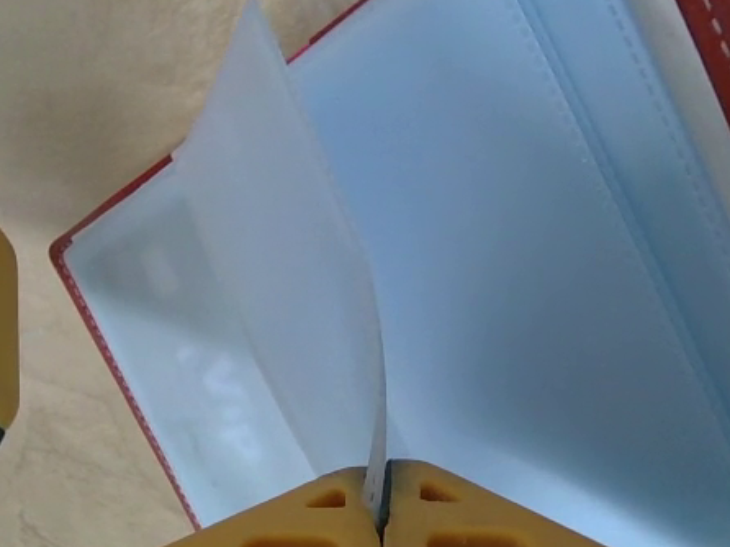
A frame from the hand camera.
Taking depth into account, the point at (619, 280) and the point at (36, 452) are 22 cm apart.
Taking depth into account, the point at (136, 46) and the card holder at (599, 284) are 11 cm apart.
Taking depth into account, the point at (133, 185) and the point at (295, 261) are 5 cm apart.
Taking depth into account, the point at (640, 490) and the point at (175, 130) are 11 cm apart.
From the lens, the card holder at (599, 284) is about 9 cm away.
When the point at (640, 490) and the point at (36, 452) are compared by camera distance, the farther is the point at (36, 452).
